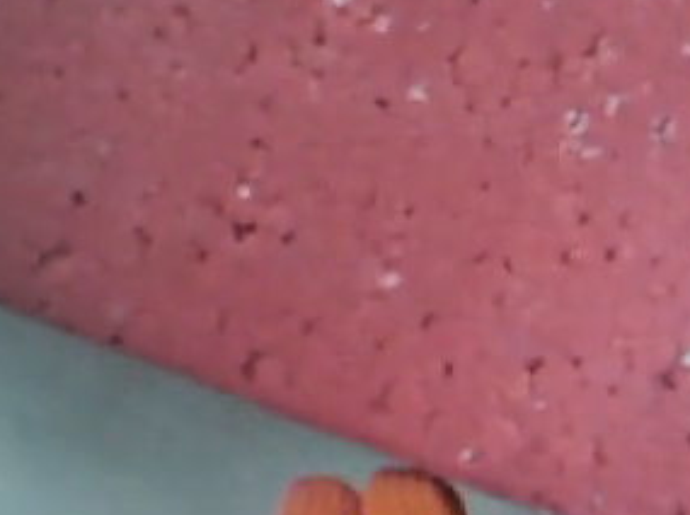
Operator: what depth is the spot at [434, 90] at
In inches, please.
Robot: 4.9
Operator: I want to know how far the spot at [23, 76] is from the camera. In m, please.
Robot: 0.130
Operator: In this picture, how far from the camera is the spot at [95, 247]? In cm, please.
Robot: 12.6
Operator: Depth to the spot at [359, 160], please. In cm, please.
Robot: 12.4
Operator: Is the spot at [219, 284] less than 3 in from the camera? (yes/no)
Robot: No.
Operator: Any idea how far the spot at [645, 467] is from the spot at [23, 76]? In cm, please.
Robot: 7.7
